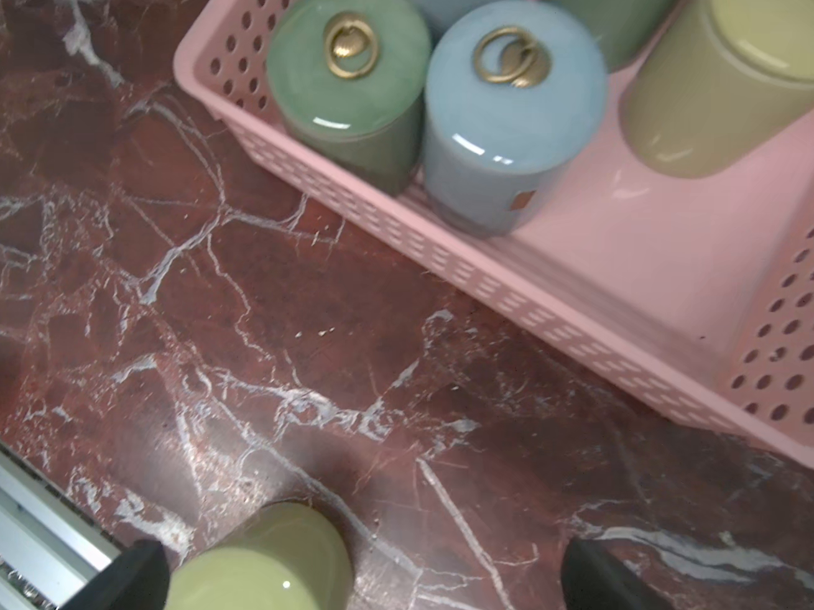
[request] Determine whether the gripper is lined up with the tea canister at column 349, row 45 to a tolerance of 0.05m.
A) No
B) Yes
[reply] A
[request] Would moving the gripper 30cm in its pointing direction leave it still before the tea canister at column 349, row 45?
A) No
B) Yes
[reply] A
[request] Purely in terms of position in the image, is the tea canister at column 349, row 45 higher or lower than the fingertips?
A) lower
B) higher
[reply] B
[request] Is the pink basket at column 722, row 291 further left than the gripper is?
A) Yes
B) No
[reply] B
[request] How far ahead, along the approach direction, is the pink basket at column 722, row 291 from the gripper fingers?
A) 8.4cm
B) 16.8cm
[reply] B
